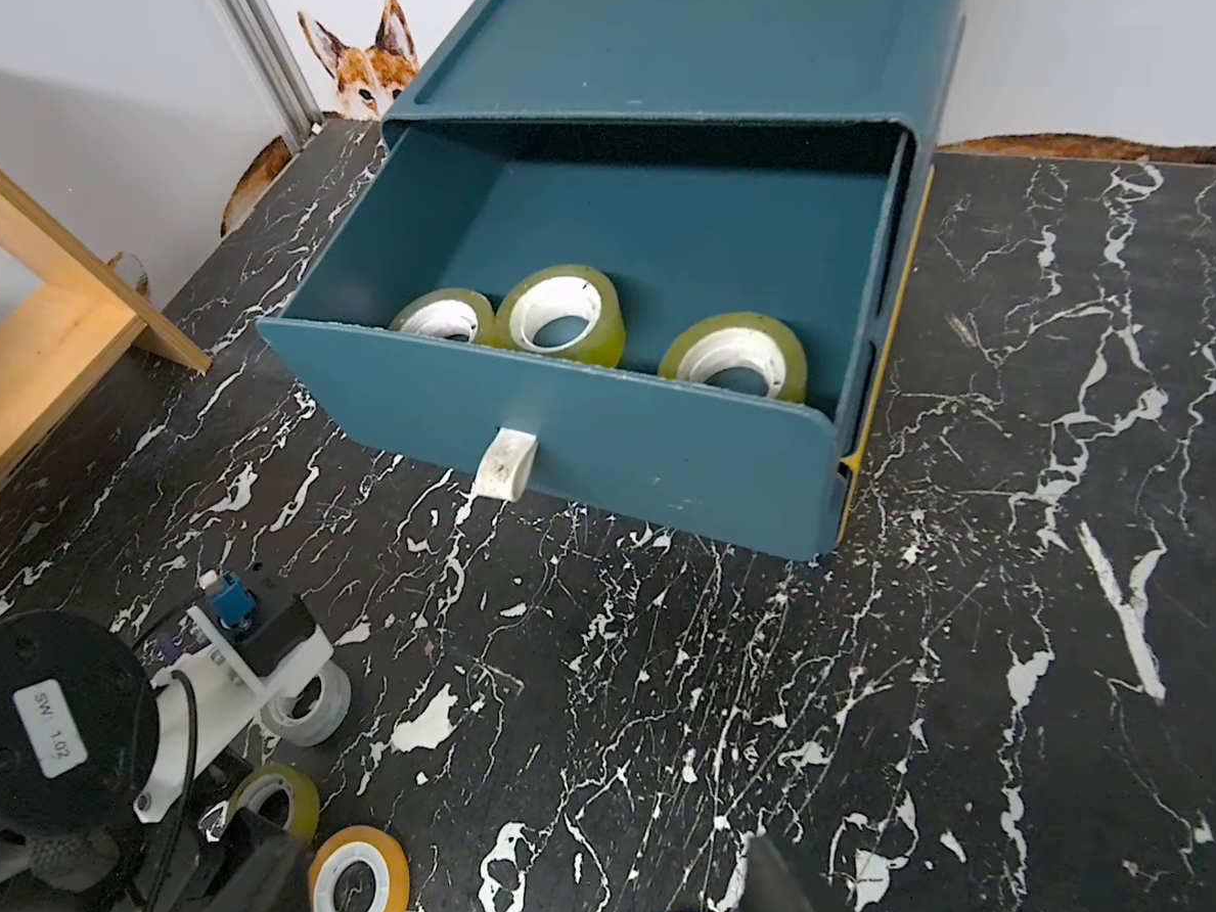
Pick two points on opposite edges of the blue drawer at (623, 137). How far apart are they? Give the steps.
Actual size ~ 18.6 cm
Opposite edges: (413, 81), (919, 217)
Size in pixels = sqrt((919 - 413)**2 + (217 - 81)**2) = 524 px
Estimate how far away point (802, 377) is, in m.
0.215
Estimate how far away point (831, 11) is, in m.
0.223
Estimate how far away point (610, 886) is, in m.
0.310
